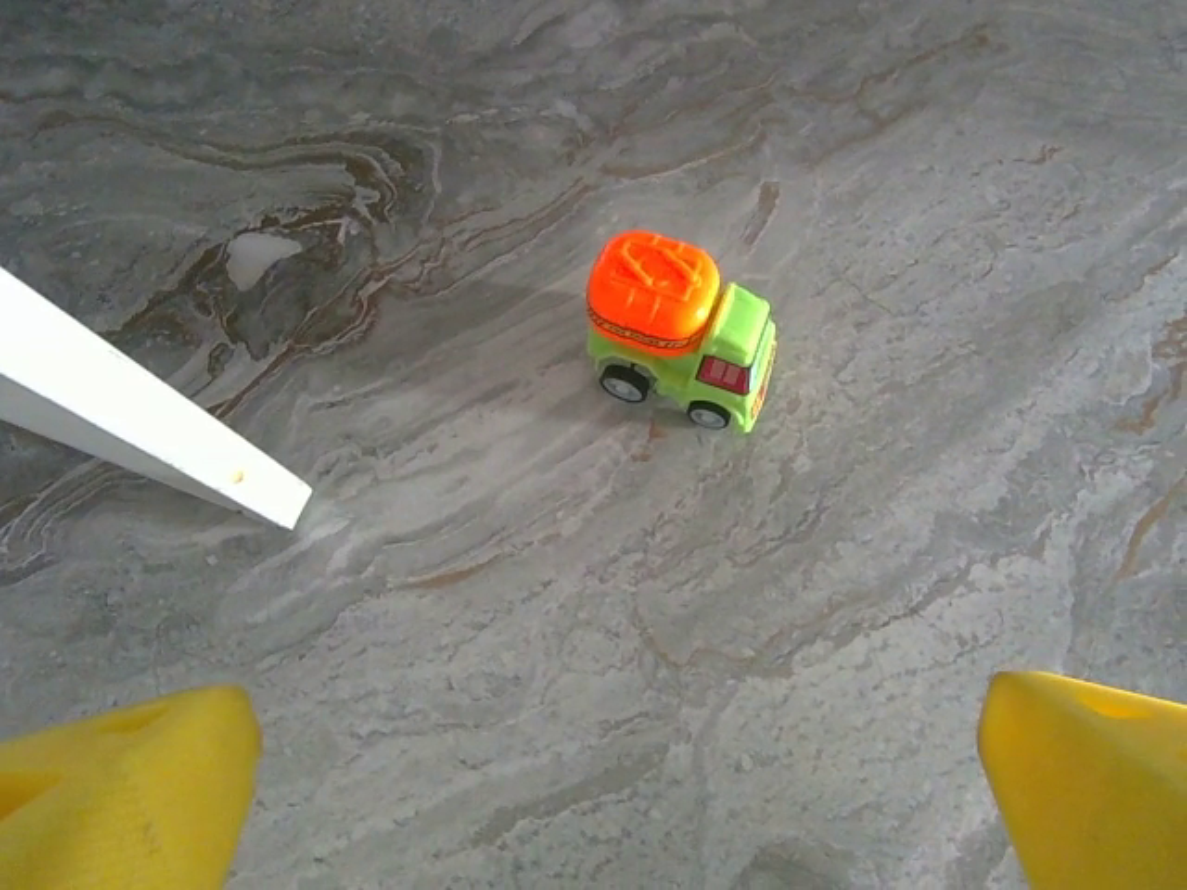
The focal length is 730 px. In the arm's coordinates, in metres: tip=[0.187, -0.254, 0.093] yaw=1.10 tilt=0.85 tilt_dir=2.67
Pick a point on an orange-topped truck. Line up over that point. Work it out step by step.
Orange-topped truck: at (677, 334)
Where the gripper would land: (612, 736)
Offset right in the picture ≈ 0.015 m
Offset up in the picture ≈ 0.084 m
Picture right, in the arm's axes = (cos(yaw), sin(yaw)) = (cos(1.10), sin(1.10)) = (0.454, 0.891)
Picture up, in the arm's axes = (-sin(yaw), cos(yaw)) = (-0.891, 0.454)
Move = offset right · picture right + offset up · picture up = 0.015 · (0.454, 0.891) + 0.084 · (-0.891, 0.454) = (-0.068, 0.052) m
Goal = tip + move = (0.187, -0.254) + (-0.068, 0.052) = (0.119, -0.202) m
Distance to move = √((-0.068)² + 0.052²) = 0.086 m
Lined up before moving (within 0.02 m)? 0.086 ≥ 0.02, so no
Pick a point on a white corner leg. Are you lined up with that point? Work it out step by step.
White corner leg: at (71, 388)
Where the gripper would land: (612, 736)
Offset right in the picture ≈ -0.080 m
Offset up in the picture ≈ 0.045 m
Picture right, in the arm's axes = (cos(yaw), sin(yaw)) = (cos(1.10), sin(1.10)) = (0.454, 0.891)
Picture up, in the arm's axes = (-sin(yaw), cos(yaw)) = (-0.891, 0.454)
Move = offset right · picture right + offset up · picture up = -0.080 · (0.454, 0.891) + 0.045 · (-0.891, 0.454) = (-0.076, -0.051) m
Goal = tip + move = (0.187, -0.254) + (-0.076, -0.051) = (0.111, -0.305) m
Distance to move = √((-0.076)² + (-0.051)²) = 0.092 m
Lined up (within 0.02 m)? 0.092 ≥ 0.02, so no
